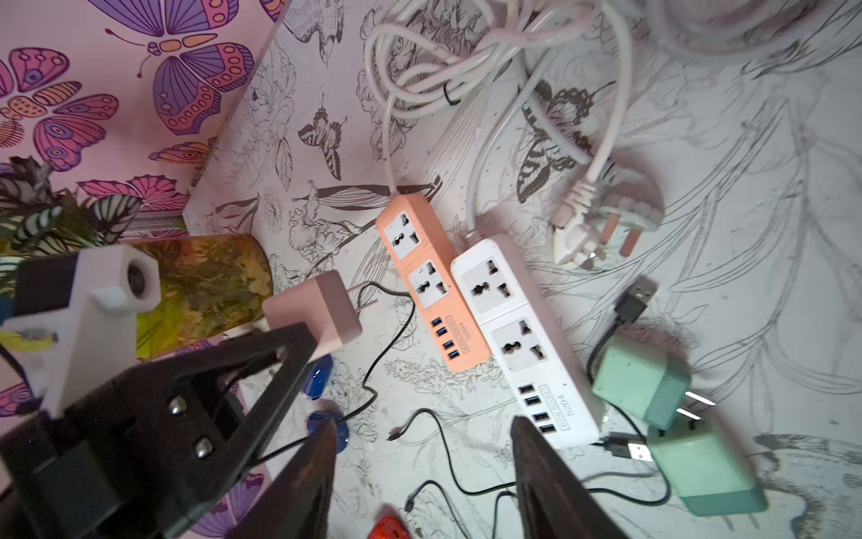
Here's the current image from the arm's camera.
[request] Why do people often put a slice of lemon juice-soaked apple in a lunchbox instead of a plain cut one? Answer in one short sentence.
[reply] The lemon juice slows the apple from turning brown.
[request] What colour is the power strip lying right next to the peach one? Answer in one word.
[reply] White
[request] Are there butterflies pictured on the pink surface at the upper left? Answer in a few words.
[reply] Yes, several butterflies.
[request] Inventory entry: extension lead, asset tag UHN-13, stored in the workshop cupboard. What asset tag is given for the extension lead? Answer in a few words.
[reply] UHN-13
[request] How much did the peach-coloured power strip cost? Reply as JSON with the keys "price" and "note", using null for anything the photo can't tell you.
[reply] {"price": null, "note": "The photo does not show what it cost."}
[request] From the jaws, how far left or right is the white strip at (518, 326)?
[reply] Right by 0.072 m
